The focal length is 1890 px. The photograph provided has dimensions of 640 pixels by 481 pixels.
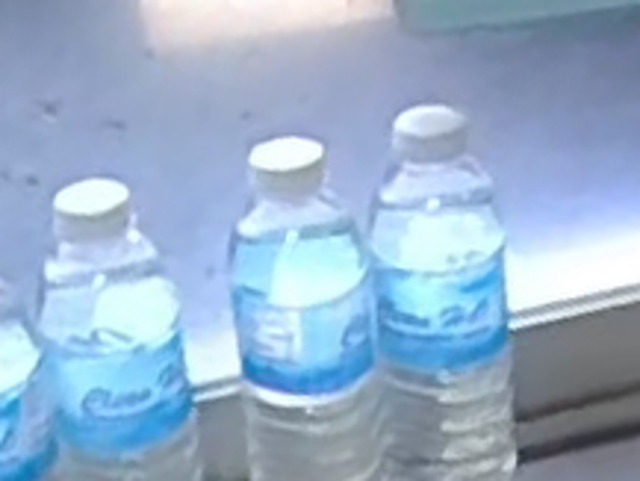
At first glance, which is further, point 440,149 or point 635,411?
point 635,411

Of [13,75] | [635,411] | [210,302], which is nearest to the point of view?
[13,75]

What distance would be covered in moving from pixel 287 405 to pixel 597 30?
0.220 meters

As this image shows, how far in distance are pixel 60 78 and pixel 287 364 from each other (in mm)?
150

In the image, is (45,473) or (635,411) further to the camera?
(635,411)

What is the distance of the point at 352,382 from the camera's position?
790 millimetres

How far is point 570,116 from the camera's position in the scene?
885 mm

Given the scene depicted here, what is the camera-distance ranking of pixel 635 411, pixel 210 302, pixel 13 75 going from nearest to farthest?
pixel 13 75
pixel 210 302
pixel 635 411

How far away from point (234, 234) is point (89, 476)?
125 millimetres

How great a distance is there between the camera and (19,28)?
29.53 inches

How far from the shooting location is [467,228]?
2.769 feet

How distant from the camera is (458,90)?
851 millimetres

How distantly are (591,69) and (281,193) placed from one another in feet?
0.589

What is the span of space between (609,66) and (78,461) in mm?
304

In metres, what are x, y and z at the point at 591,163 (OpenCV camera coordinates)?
(0.130, -0.037, 0.919)

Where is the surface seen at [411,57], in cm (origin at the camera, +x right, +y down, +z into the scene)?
(4.0, -8.0, 83.9)

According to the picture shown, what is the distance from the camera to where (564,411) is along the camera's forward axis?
91.5cm

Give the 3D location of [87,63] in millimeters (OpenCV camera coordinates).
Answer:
(-95, -73, 773)

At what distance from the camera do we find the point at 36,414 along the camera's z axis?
751 mm

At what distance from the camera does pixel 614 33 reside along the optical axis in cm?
85.9

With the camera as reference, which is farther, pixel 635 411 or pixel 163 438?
pixel 635 411

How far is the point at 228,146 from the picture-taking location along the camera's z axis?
82.1cm

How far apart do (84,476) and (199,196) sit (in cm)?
13.1
